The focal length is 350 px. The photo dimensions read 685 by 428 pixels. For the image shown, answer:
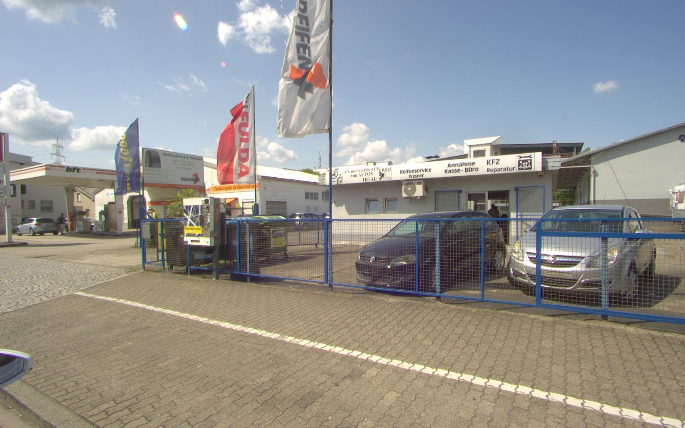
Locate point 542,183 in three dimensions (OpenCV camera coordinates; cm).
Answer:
(721, -127, 1268)

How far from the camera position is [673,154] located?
82.8 feet

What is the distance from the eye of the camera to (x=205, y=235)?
7.63m

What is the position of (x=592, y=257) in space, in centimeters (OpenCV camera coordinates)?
(350, 50, 491)

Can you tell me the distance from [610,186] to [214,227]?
1211 inches

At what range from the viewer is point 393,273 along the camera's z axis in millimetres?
5972

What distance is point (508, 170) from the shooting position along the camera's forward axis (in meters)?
12.6

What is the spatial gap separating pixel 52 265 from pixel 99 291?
5.17 metres

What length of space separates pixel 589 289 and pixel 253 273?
5957 mm

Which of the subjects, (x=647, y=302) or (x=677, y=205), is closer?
(x=647, y=302)

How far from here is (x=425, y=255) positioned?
6198mm

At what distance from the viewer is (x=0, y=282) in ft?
26.3

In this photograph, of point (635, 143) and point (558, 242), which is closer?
point (558, 242)

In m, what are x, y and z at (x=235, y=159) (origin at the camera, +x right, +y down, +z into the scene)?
(-3.89, -2.13, 12.69)

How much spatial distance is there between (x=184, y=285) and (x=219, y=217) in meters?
1.53

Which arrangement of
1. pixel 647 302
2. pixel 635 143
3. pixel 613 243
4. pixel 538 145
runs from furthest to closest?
1. pixel 538 145
2. pixel 635 143
3. pixel 647 302
4. pixel 613 243

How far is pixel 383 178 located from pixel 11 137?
2163 centimetres

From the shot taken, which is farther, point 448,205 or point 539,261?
point 448,205

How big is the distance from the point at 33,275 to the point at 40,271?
76cm

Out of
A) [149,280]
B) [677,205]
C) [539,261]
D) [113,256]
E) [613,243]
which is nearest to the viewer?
[613,243]

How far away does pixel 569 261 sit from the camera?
16.5 ft

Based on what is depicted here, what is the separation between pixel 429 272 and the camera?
594 centimetres

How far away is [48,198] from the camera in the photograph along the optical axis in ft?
161
